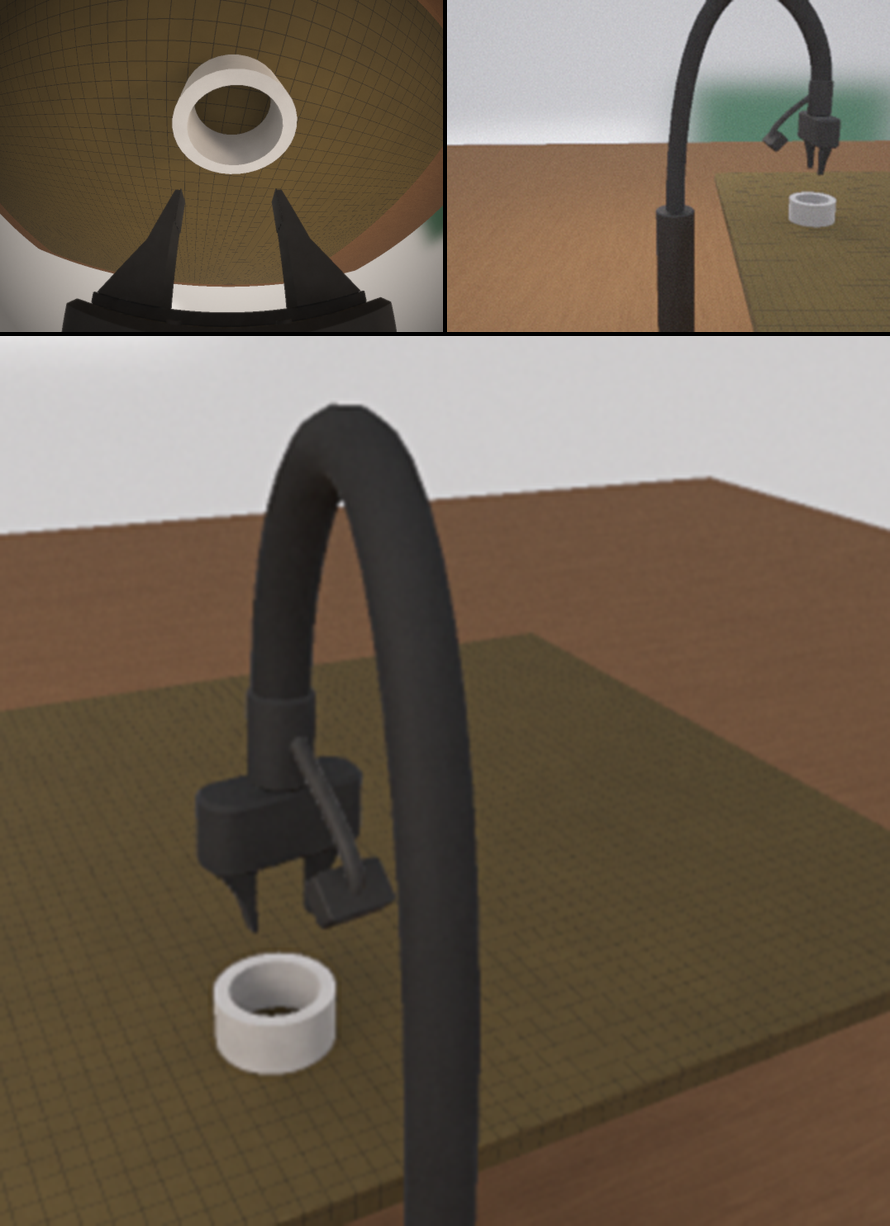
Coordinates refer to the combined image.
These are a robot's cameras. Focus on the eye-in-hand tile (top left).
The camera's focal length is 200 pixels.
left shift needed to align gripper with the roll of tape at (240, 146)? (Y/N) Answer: N
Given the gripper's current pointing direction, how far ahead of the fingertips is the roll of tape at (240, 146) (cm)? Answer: ~9.1cm
